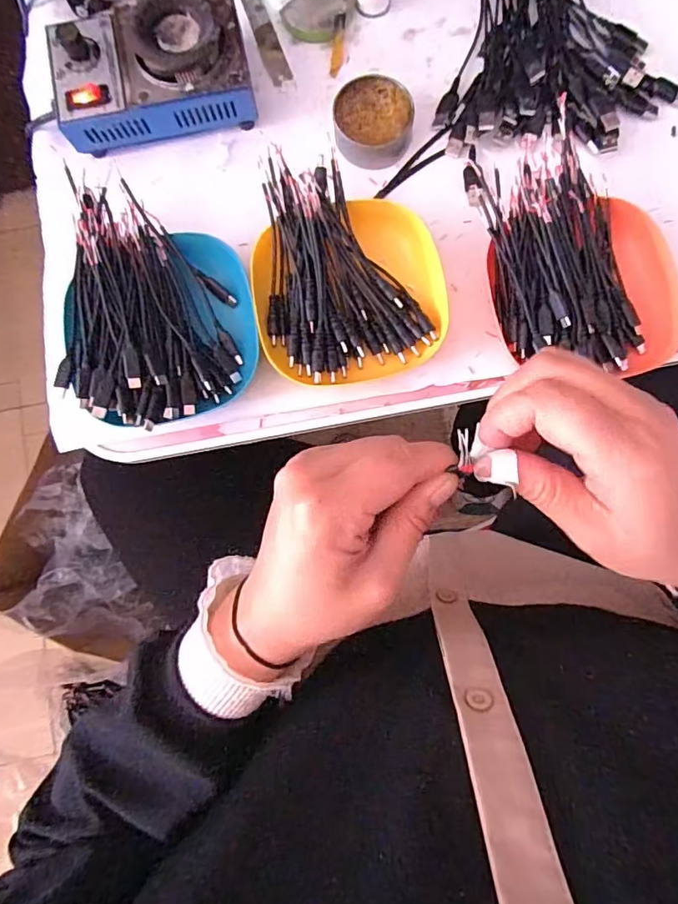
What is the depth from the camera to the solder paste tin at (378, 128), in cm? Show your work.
Edge pixels: (373, 74), (373, 170)
Real size across the view: about 7.8 cm
Size in pixels = 170 - 74 = 96 px
Focal length: about 510 px
Depth = focal length * real size / size in pixels = 510 * 7.8 / 96 = 41.4 cm
